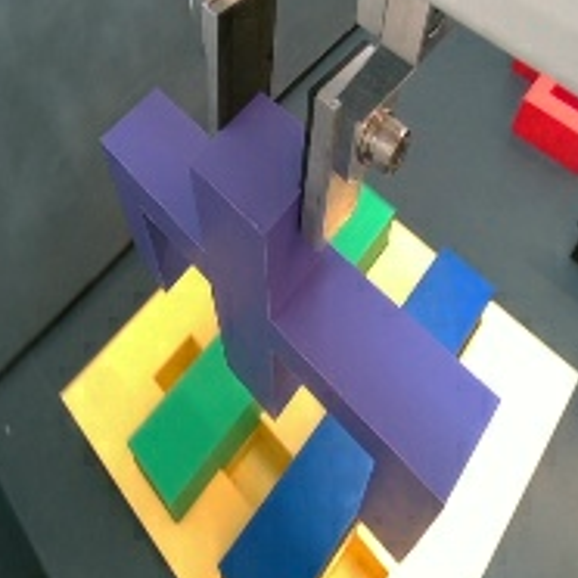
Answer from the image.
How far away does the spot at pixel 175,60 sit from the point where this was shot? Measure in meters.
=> Roughly 0.417 meters.
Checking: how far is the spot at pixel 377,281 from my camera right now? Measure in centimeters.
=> Estimated at 34.0 centimeters.
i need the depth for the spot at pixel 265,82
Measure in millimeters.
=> The camera is 163 millimeters from the spot at pixel 265,82.
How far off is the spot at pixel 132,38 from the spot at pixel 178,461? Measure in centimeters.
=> It comes to 27.4 centimeters.
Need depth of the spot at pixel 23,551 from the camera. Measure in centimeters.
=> The camera is 30.0 centimeters from the spot at pixel 23,551.
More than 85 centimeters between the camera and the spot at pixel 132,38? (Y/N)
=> N
